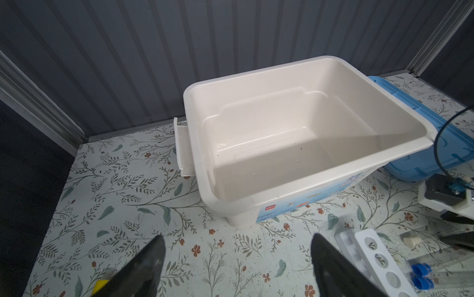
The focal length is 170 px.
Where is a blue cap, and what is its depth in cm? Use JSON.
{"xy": [422, 269], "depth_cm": 26.4}
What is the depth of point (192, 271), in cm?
28.5
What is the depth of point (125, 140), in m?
0.46
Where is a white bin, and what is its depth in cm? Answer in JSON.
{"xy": [295, 128], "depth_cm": 45.4}
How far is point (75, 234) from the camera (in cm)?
32.5
